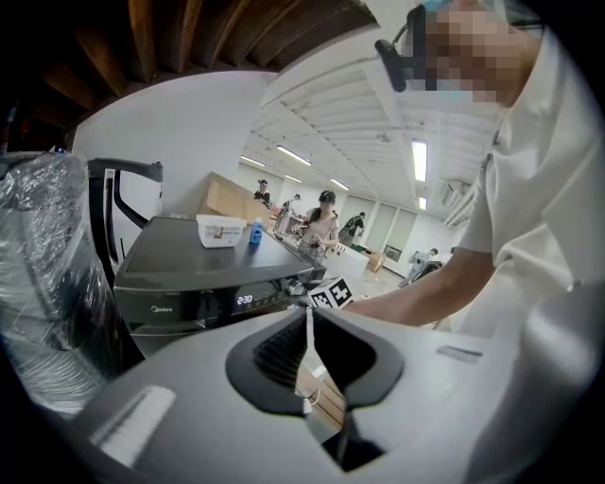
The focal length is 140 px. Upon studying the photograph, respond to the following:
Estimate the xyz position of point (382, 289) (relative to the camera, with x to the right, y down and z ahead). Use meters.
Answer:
(1.991, 1.308, 3.315)

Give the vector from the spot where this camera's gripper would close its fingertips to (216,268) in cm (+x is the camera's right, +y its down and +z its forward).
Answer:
(-24.8, 2.7, 23.3)

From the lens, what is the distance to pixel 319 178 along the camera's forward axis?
5.338 m

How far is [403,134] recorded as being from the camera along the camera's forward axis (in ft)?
5.101

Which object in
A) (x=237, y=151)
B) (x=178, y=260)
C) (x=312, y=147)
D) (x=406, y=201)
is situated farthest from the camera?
(x=406, y=201)

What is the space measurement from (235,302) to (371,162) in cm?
379.5

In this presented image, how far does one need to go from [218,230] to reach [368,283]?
3.803 meters

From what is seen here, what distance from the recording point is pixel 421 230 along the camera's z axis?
402.7cm

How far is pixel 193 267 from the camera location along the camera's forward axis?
0.309 metres

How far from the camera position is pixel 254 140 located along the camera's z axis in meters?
3.899

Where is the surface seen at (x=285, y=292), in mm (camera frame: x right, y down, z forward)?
(-64, 177, 454)

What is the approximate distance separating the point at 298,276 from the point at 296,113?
121.30 inches

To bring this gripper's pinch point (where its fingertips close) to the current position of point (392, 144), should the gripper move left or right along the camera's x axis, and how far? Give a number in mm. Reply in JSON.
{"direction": "right", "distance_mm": 1526}

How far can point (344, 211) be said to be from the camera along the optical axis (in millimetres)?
5574

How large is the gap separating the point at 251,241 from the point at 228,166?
1.374 meters

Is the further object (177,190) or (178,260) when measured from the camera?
(177,190)

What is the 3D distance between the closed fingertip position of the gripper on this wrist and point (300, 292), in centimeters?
38.1

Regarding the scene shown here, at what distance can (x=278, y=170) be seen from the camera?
4.799 metres

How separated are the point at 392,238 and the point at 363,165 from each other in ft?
9.015

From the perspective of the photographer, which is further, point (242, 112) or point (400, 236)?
point (400, 236)

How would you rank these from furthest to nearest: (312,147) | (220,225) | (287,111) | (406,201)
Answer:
(406,201) → (312,147) → (287,111) → (220,225)

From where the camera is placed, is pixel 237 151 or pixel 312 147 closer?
pixel 237 151

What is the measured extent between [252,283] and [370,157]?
3.575m

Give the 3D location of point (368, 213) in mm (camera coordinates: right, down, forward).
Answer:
(2358, -985, 5053)

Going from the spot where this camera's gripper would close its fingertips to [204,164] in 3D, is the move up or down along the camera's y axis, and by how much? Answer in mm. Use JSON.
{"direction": "up", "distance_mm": 851}

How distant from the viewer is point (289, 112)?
87.07 inches

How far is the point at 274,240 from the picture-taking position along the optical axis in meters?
0.732
